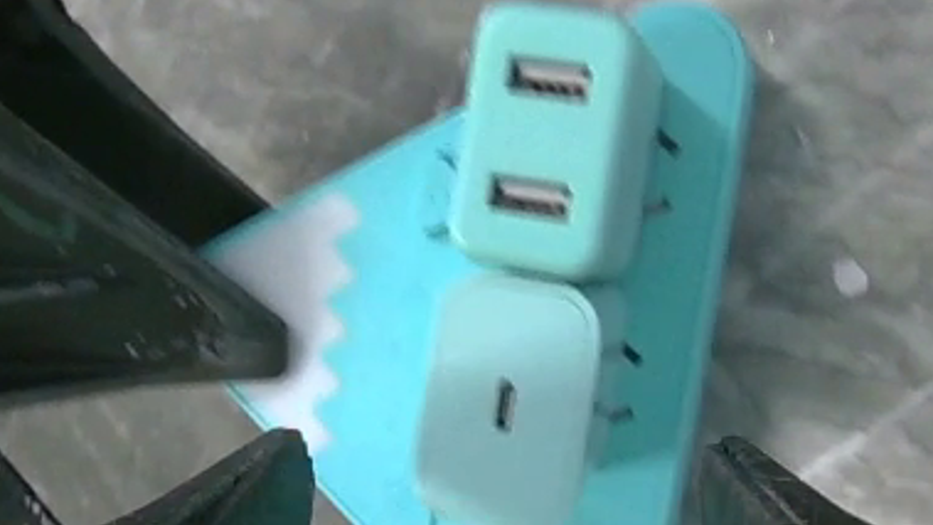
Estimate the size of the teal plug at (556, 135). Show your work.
True span ≈ 4.1 cm
Opposite edges: (534, 275), (578, 7)
Span in the image = sqrt((578 - 534)^2 + (275 - 7)^2) = 272 px
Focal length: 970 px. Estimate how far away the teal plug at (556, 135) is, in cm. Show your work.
Distance = focal length * true span / span in the image = 970 * 4.1 / 272 = 14.6 cm
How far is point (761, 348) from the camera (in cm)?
21.2
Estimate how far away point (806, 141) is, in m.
0.205
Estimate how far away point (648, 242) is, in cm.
18.9
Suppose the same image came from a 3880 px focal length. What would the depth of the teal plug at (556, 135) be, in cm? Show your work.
Distance = focal length * true span / span in the image = 3880 * 4.1 / 272 = 58.5 cm
